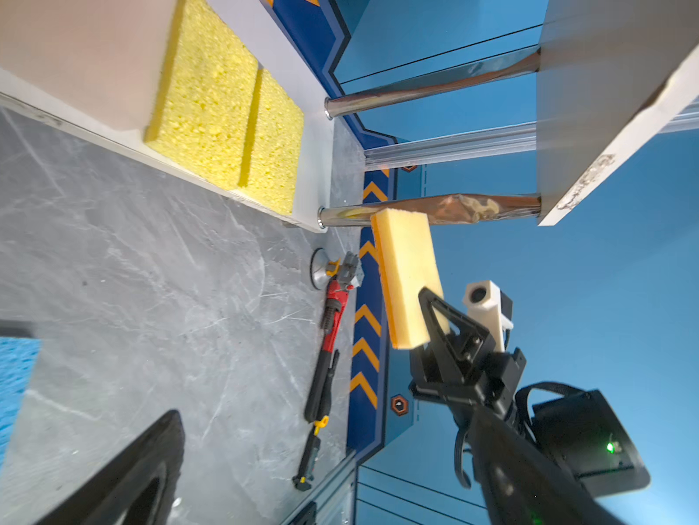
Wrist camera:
Query: Of pixel (x=275, y=150) and pixel (x=651, y=160), which has the smaller depth?
Result: pixel (x=275, y=150)
Query: what is distance of pixel (x=314, y=69) to the camera
Round it.
Result: 56cm
Query: What is the depth value of pixel (x=665, y=461)? Round it.
Result: 57cm
Query: Would pixel (x=408, y=189) be farther from the viewpoint than pixel (x=315, y=38)?
Result: yes
